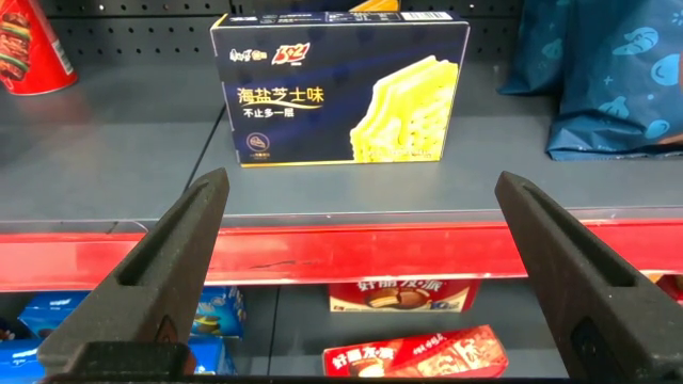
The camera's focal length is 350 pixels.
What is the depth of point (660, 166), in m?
0.337
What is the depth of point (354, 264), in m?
0.301
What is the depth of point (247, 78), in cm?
29.6
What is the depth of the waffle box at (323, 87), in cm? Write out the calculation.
Actual span ≈ 20.4 cm
Edges: (224, 91), (456, 84)
Span in pixels = √((456 - 224)² + (91 - 84)²) = 232 px
Distance = focal length · actual span / span in pixels = 350 · 20.4 / 232 = 30.8 cm
